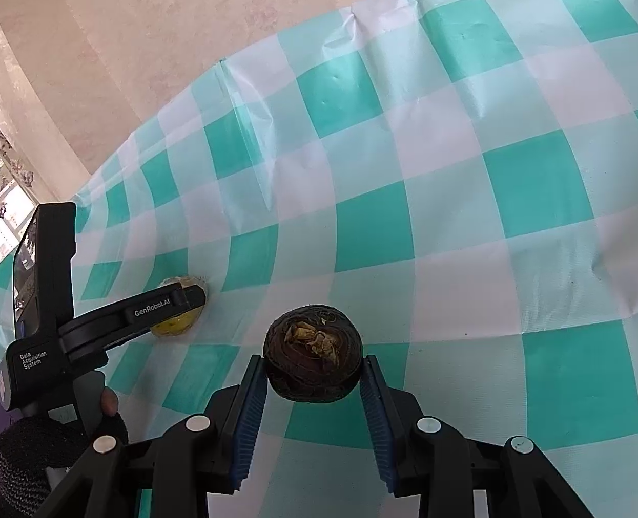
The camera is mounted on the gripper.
[INFO] further back: the surface at x=566, y=235 or the surface at x=485, y=129: The surface at x=485, y=129
[INFO] the surface at x=360, y=100 camera depth: 8.6 in
[INFO] camera-to-surface at x=313, y=116 distance: 9.4 in
